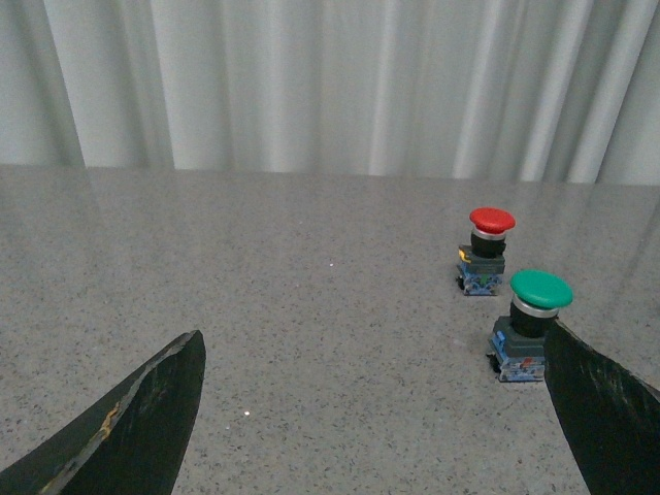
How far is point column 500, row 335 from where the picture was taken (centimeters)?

Estimated at 28.7 centimetres.

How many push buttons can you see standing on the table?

There are two push buttons on the table.

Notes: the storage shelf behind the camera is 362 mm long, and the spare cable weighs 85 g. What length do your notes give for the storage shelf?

The storage shelf is 362 mm long.

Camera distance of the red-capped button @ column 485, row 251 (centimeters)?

Close to 36.5 centimetres.

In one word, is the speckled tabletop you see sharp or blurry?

Sharp

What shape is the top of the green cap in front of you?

Round, like a disc

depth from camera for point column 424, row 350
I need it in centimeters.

It's 31.7 centimetres away.

